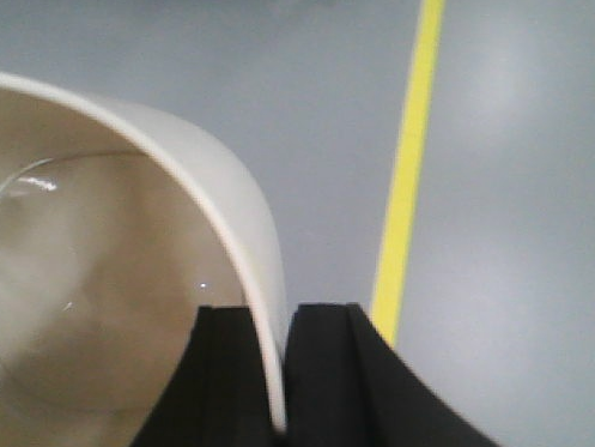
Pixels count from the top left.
the white bin at (76, 313) distance to camera	20 cm.
the spot at pixel (445, 412) / the white bin at (76, 313) distance	14 cm.
depth to the spot at pixel (26, 369)	19 cm.
